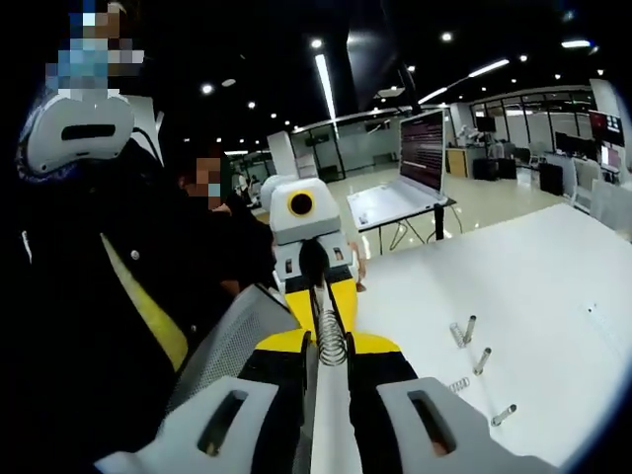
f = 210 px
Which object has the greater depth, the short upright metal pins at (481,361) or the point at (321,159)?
point at (321,159)

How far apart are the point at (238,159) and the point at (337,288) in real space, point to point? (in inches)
240.1

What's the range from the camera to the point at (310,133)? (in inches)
212.6

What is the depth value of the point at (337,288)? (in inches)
6.4

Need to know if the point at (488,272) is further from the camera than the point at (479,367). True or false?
true

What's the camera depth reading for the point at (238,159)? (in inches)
206.0

